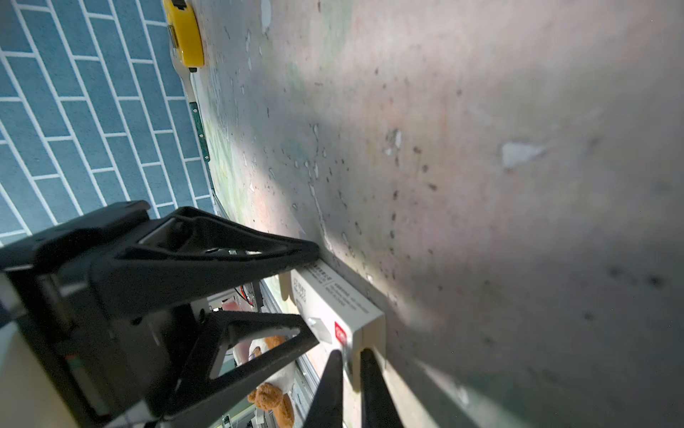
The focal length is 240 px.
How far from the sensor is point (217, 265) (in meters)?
0.09

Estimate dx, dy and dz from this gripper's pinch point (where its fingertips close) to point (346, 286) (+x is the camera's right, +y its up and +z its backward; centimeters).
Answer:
(0.1, 2.5, -1.1)

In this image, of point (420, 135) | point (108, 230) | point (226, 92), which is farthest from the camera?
point (226, 92)

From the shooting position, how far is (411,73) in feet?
0.19

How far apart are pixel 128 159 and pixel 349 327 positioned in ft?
2.21

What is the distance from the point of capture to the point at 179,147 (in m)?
0.57

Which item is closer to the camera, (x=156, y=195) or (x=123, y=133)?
(x=123, y=133)

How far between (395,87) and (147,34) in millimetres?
672

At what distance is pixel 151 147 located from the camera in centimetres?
54.3

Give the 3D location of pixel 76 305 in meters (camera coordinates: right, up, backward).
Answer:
(-0.082, -0.023, -0.072)

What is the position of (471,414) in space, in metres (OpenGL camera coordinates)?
(0.035, -0.050, -0.067)

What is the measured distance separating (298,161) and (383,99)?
0.07m

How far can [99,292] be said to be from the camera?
0.07 meters

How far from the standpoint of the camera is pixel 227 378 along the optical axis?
109 mm

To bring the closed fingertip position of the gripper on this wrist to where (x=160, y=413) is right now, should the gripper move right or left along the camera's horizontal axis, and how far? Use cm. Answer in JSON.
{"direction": "left", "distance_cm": 7.2}

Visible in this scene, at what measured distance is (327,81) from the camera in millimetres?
87

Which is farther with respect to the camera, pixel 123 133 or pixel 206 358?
pixel 123 133

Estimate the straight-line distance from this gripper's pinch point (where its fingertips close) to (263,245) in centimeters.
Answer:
6.3

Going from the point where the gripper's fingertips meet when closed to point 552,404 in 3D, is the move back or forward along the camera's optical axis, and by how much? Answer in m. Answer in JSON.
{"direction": "back", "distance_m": 0.046}

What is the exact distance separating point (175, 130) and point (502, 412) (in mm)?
707

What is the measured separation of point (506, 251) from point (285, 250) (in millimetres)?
89

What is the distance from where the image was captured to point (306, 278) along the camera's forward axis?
11.2 cm

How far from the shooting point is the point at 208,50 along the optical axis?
24.3 cm

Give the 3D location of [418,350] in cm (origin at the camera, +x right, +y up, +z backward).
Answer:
(2.3, -3.9, -8.0)

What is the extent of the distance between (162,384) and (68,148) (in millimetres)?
633

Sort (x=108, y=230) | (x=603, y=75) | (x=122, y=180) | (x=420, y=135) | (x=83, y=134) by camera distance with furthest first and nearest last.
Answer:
(x=122, y=180) → (x=83, y=134) → (x=108, y=230) → (x=420, y=135) → (x=603, y=75)

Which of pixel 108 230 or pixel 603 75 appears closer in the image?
pixel 603 75
